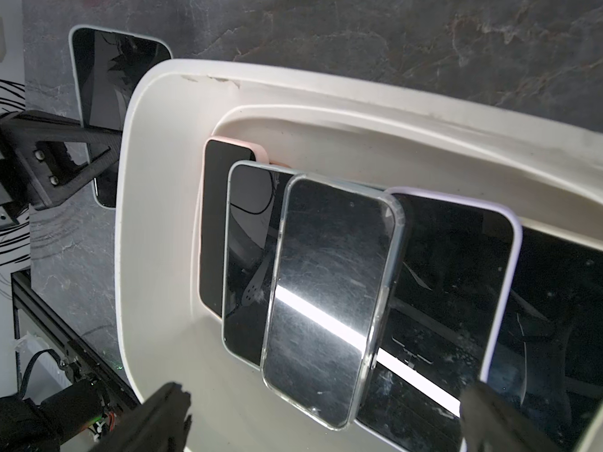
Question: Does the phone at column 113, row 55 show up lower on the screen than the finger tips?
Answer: no

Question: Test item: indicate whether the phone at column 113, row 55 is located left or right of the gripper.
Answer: left

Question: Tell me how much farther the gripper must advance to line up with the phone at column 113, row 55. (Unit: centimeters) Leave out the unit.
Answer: 32.4

